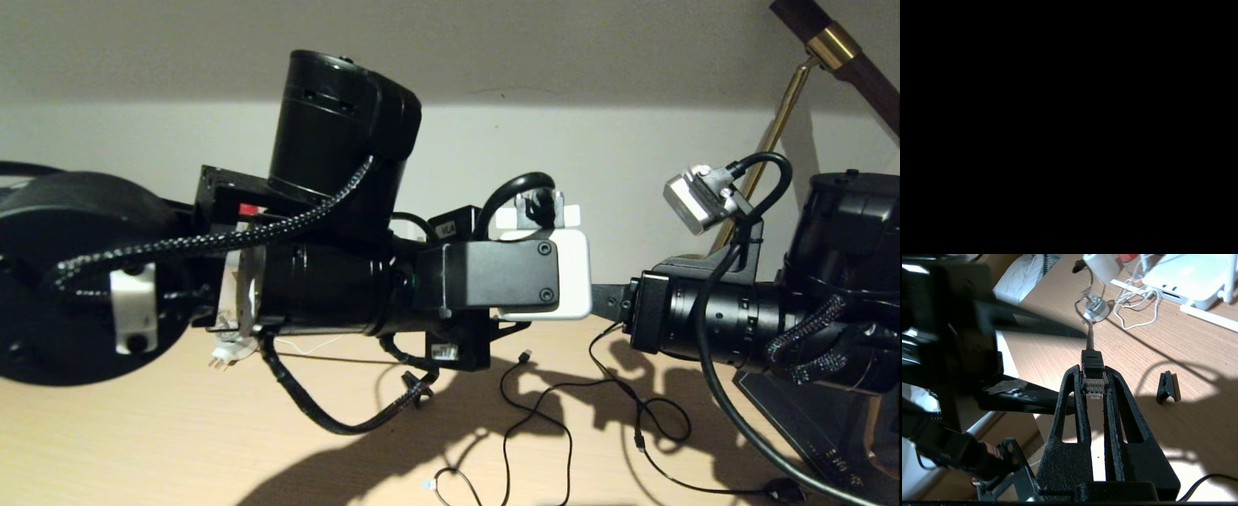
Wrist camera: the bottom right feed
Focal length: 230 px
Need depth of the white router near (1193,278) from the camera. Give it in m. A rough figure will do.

About 0.46 m

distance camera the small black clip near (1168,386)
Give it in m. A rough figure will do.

About 0.40 m

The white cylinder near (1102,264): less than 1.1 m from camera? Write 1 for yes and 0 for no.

1

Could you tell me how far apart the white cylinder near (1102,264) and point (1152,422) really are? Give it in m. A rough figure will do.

About 0.50 m

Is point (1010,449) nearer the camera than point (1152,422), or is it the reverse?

Point (1152,422)

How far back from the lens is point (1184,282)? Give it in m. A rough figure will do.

About 0.47 m

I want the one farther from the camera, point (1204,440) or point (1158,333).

Point (1158,333)

